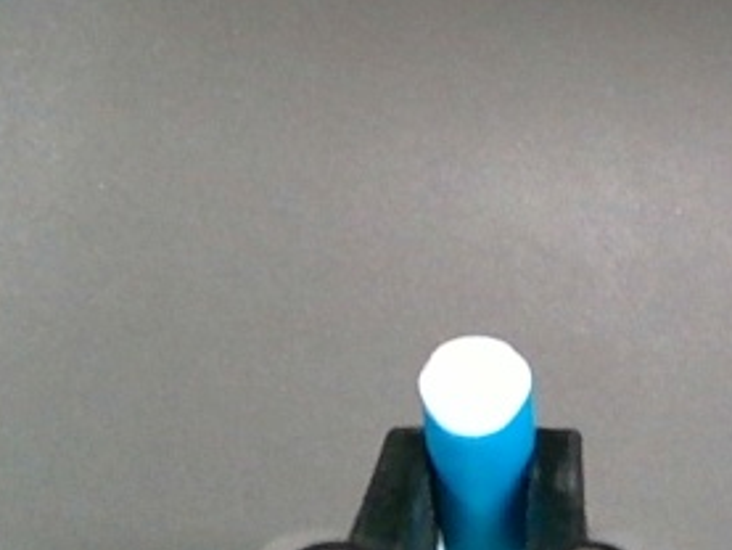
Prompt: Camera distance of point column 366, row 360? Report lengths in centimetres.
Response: 32.1 centimetres

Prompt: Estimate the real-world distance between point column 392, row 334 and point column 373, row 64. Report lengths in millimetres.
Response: 88 millimetres

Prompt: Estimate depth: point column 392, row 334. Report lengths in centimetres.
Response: 32.2 centimetres

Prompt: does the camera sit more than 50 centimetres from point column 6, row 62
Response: no

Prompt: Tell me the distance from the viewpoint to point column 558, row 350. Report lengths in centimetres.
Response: 32.1 centimetres

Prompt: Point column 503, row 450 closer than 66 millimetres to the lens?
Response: no

